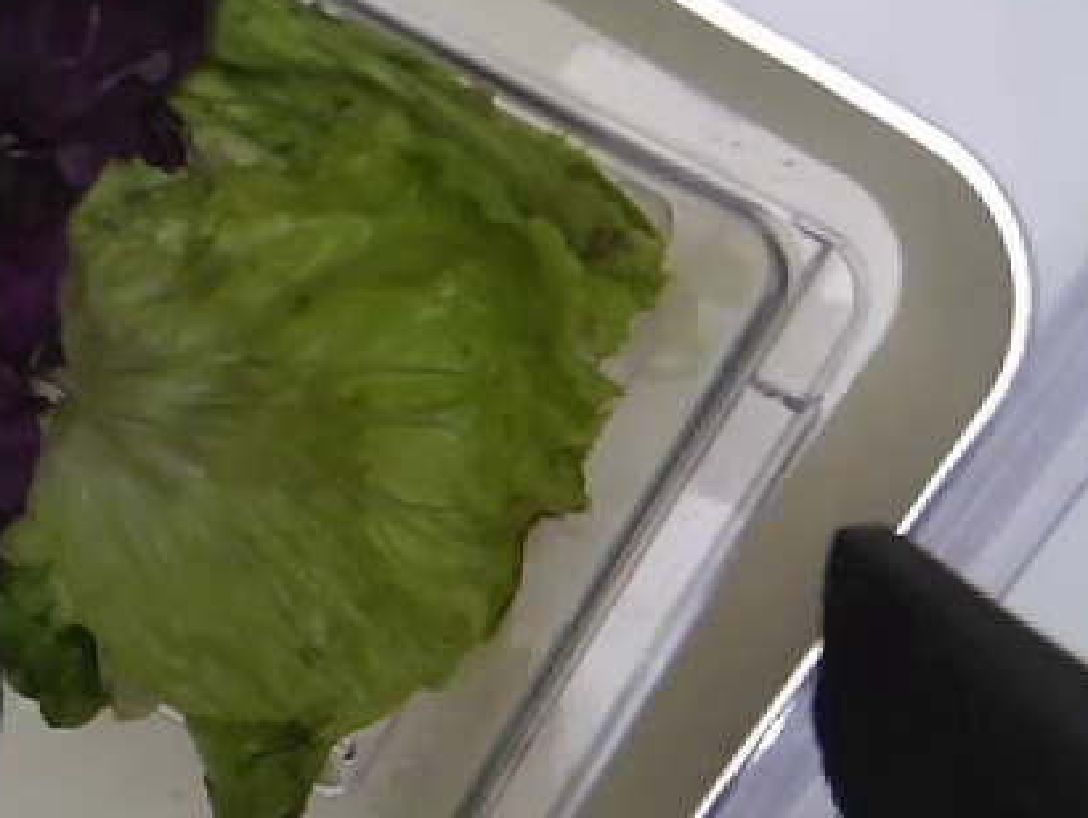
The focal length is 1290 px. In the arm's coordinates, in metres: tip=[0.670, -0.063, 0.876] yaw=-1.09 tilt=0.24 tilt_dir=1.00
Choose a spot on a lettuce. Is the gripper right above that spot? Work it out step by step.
Lettuce: pixel (325, 442)
Going straight down, the gripper lands at: (459, 414)
Gap right in the picture ≈ -0.018 m
Gap up in the picture ≈ -0.003 m
Picture right, in the arm's axes = (cos(yaw), sin(yaw)) = (cos(-1.09), sin(-1.09)) = (0.462, -0.887)
Picture up, in the arm's axes = (-sin(yaw), cos(yaw)) = (0.887, 0.462)
Move = gap right · picture right + gap up · picture up = -0.018 · (0.462, -0.887) + (-0.003) · (0.887, 0.462) = (-0.011, 0.015) m
Goal = tip + move = (0.670, -0.063) + (-0.011, 0.015) = (0.659, -0.048) m
Distance to move = √((-0.011)² + 0.015²) = 0.019 m
Lined up (within 0.02 m)? 0.019 < 0.02, so yes
